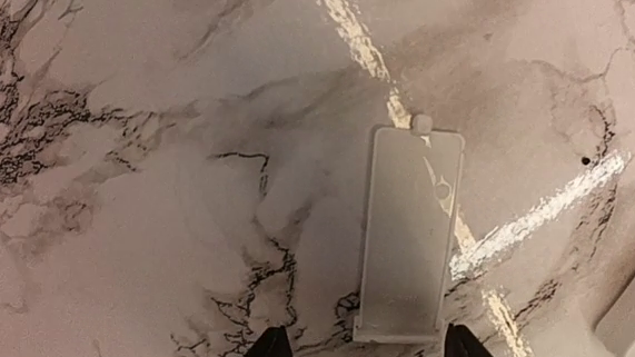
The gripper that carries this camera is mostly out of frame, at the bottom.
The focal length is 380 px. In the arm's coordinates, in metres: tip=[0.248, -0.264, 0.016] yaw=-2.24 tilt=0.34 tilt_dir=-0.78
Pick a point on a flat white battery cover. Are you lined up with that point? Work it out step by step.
Flat white battery cover: pixel (408, 234)
Spot straight below the gripper: (365, 327)
Error right in the image ≈ 0.012 m
Error up in the image ≈ 0.030 m
Image right, in the arm's axes = (cos(yaw), sin(yaw)) = (cos(-2.24), sin(-2.24)) = (-0.620, -0.784)
Image up, in the arm's axes = (-sin(yaw), cos(yaw)) = (0.784, -0.620)
Move = error right · image right + error up · image up = 0.012 · (-0.620, -0.784) + 0.030 · (0.784, -0.620) = (0.016, -0.028) m
Target = tip + move = (0.248, -0.264) + (0.016, -0.028) = (0.264, -0.292) m
Length of the move = √(0.016² + (-0.028)²) = 0.032 m
Lined up (within 0.02 m)? 0.032 ≥ 0.02, so no
